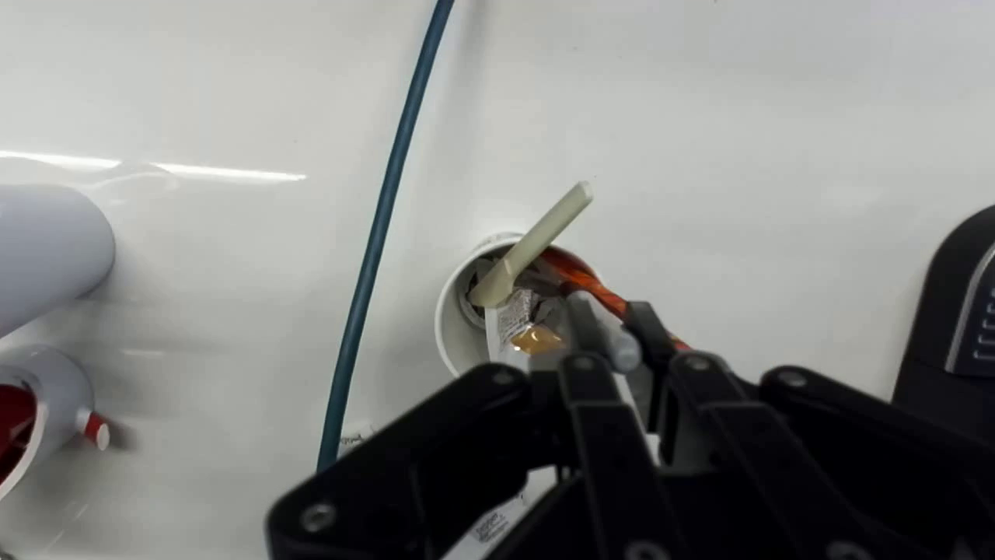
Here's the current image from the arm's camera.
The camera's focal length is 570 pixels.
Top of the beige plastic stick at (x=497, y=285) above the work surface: 5.3 inches
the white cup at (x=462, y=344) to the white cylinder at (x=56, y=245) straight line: 8.9 inches
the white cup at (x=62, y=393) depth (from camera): 14.0 inches
